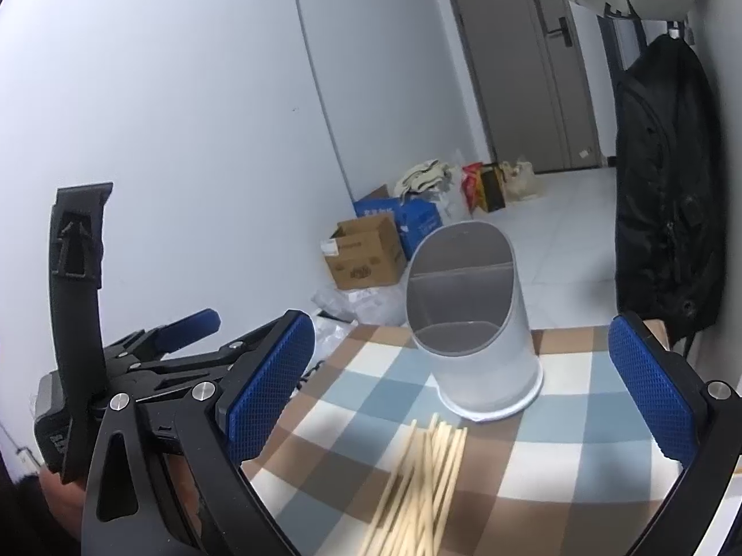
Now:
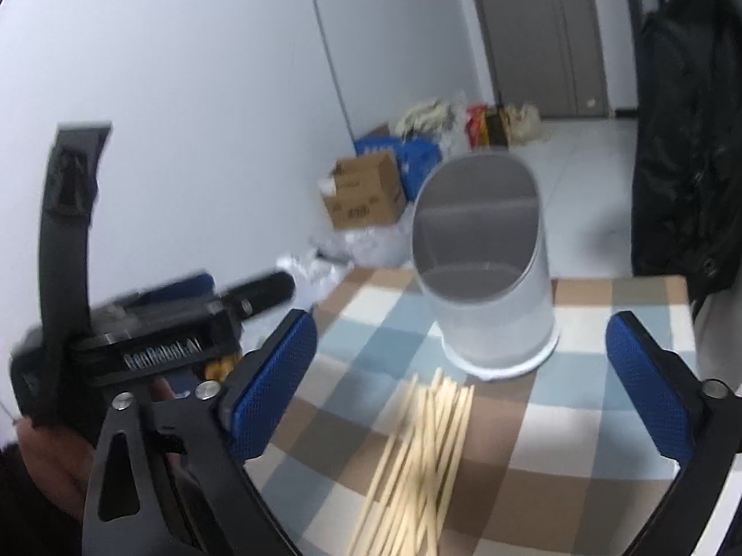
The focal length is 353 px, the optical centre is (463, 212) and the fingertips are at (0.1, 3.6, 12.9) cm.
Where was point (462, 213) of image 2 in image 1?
[449, 277]
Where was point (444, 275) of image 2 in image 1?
[435, 332]
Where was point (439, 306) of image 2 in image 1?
[433, 359]
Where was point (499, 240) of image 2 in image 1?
[482, 300]
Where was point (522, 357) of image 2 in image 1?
[509, 401]
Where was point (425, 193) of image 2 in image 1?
[416, 260]
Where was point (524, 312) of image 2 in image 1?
[508, 362]
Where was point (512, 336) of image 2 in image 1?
[498, 383]
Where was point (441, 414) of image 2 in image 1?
[437, 452]
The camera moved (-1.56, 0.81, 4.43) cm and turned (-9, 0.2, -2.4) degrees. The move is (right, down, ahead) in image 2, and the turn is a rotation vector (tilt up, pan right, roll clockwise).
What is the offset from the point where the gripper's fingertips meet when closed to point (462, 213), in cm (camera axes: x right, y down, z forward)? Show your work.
Match in image 1: (449, 277)
Lens distortion: small
Without the rotation = (449, 277) rotated by (9, -0.2, 2.4) degrees = (446, 220)
Shift in x = 446 - 462 = -16 px
Pixels from centre = 446 - 463 = -17 px
Depth = (focal length * move right - pixels from centre * move ahead) / shift = (353 * (-1.56) - (-17) * 4.43) / (-16) = (-550.68 - (-75.31)) / (-16) = -475.37 / (-16) = 29.7 cm
Right of the camera = (x - centre x) * depth / focal length = (462 - 463) * 29.7 / 353 = -0.1 cm
Down from the camera = (y - centre y) * depth / focal length = (213 - 212) * 29.7 / 353 = 0.1 cm
From the fingertips = (right, down, depth) - fingertips = (-0.1, 0.1, 29.7) - (0.1, 3.6, 12.9) = (-0.2, -3.5, 16.8) cm
Would closing now pinch that exact spot? no
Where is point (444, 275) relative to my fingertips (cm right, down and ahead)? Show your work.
Match in image 1: (435, 332)
Lens distortion: too large to triangulate
Estimated depth: about 27.6 cm
Right of the camera = (x - centre x) * depth / focal length = (444 - 463) * 27.6 / 353 = -1.5 cm
Down from the camera = (y - centre y) * depth / focal length = (275 - 212) * 27.6 / 353 = 4.9 cm
From the fingertips = (right, down, depth) - fingertips = (-1.5, 4.9, 27.6) - (0.1, 3.6, 12.9) = (-1.6, 1.3, 14.7) cm
Would closing now pinch that exact spot? no
